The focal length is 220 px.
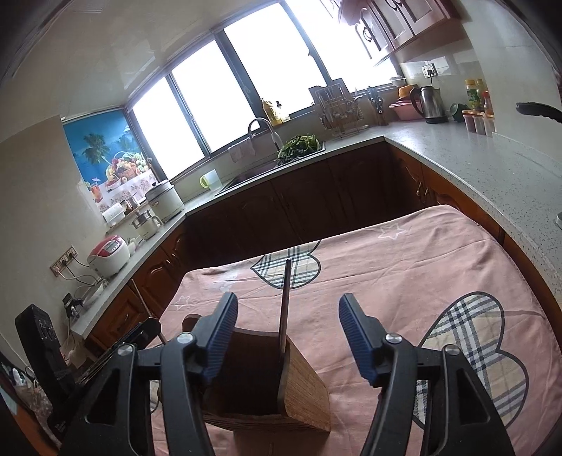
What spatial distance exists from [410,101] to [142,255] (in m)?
1.958

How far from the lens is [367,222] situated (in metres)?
1.293

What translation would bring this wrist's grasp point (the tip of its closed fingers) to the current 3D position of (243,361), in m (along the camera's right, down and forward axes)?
(-0.040, 0.075, 0.045)

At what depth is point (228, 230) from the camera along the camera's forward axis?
1506 mm

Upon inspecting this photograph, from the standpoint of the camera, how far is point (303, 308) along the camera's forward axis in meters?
0.370

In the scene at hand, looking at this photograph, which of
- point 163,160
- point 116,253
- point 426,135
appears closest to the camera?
point 426,135

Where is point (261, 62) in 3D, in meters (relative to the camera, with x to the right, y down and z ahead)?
(-0.217, -1.584, 1.424)

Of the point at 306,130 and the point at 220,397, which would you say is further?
the point at 306,130

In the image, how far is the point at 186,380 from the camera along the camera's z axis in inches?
2.18

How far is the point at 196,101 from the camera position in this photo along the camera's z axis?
5.547 ft

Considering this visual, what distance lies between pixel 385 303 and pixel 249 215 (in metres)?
1.215

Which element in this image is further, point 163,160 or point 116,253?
point 163,160

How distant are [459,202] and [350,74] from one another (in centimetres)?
161.2

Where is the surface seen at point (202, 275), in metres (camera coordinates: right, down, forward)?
(-0.260, 0.109, 0.635)

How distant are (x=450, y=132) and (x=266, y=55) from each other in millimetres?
1628

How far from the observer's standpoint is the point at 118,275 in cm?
101.1

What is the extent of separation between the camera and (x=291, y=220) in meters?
1.394

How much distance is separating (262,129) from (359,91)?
844 millimetres

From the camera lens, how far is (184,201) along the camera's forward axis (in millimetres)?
2113

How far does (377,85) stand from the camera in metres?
1.346

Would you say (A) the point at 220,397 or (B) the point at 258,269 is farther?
(B) the point at 258,269

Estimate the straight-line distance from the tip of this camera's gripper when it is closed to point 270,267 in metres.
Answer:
0.394

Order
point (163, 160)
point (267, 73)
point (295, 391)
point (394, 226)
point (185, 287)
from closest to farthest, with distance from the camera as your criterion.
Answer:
1. point (295, 391)
2. point (394, 226)
3. point (185, 287)
4. point (267, 73)
5. point (163, 160)

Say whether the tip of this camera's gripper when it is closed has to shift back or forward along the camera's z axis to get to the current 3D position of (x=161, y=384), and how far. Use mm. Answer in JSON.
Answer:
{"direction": "back", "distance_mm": 78}

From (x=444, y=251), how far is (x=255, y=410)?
377 mm

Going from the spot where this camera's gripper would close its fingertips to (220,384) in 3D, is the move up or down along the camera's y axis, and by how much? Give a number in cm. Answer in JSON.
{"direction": "down", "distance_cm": 9.4}

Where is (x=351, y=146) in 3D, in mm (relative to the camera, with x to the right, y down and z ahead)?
(358, -516, 1068)
